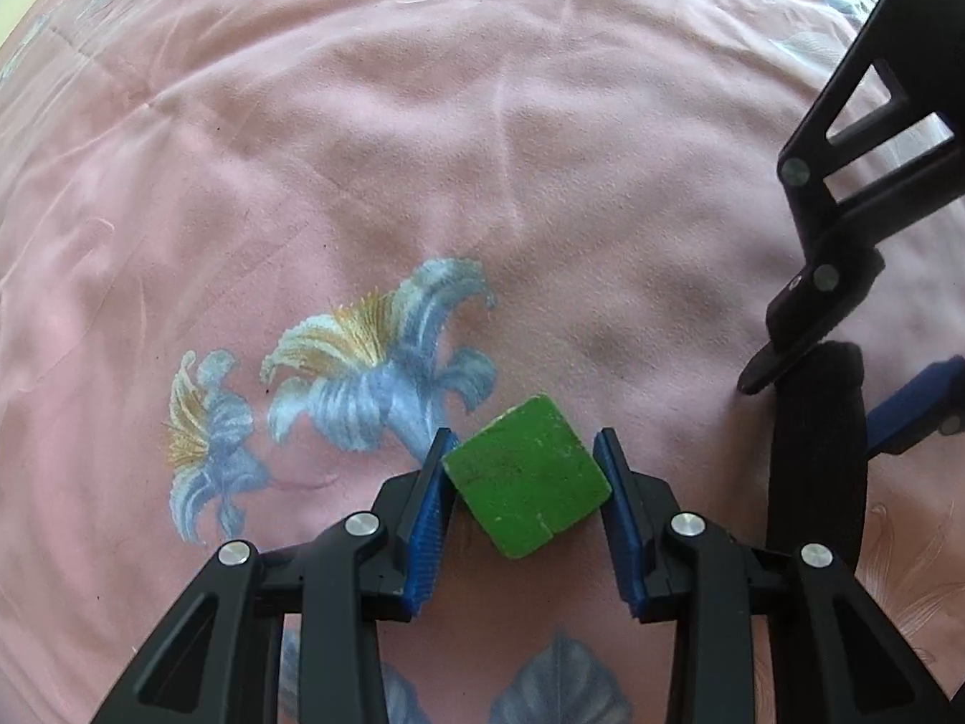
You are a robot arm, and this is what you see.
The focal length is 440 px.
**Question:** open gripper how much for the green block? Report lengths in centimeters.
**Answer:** About 2.9 cm, judging by the image.

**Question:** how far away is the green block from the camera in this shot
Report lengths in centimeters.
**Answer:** Looks like 9.3 cm.

